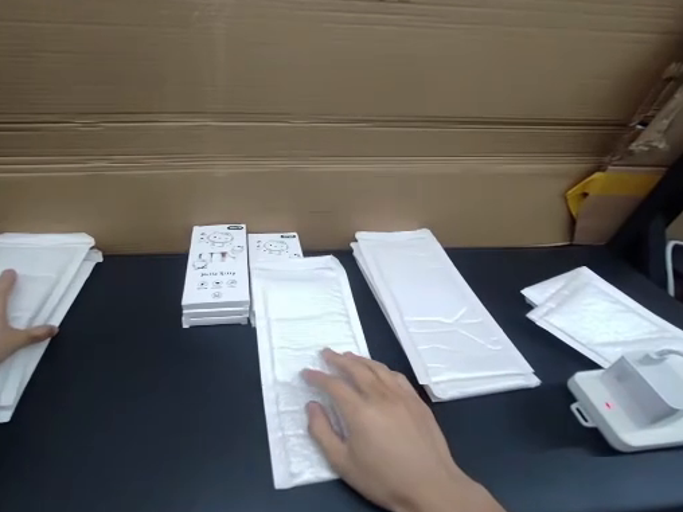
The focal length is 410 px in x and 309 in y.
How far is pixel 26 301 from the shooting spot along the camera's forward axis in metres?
0.391

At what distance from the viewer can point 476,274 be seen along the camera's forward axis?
0.566 m

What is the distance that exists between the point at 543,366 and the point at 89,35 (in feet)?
1.939

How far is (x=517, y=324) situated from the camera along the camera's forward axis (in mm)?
483

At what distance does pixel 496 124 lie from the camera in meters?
0.490

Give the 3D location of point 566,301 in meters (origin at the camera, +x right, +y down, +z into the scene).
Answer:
(0.251, 0.061, 0.509)

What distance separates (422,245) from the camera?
55.4cm

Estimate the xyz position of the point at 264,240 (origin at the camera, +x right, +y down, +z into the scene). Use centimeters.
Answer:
(-10.0, -2.8, 52.3)

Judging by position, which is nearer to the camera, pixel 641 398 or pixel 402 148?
pixel 641 398

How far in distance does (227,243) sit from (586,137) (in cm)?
49.5

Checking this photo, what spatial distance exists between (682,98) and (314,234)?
467 millimetres

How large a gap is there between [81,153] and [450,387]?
48.2 cm

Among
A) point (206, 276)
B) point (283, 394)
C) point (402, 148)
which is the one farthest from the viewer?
point (402, 148)

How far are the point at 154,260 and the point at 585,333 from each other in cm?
49.7

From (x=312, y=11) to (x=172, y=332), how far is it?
0.435m

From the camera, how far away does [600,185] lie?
583 mm

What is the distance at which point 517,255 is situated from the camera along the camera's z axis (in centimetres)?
64.0

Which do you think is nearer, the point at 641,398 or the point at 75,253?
the point at 641,398

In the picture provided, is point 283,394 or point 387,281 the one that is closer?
point 283,394

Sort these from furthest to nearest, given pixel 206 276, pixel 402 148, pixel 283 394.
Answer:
1. pixel 402 148
2. pixel 206 276
3. pixel 283 394

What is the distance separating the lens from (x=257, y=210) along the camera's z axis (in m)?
0.520

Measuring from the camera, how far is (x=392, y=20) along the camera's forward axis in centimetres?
36.1

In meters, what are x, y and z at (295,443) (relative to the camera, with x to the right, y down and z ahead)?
(-0.039, 0.189, 0.362)
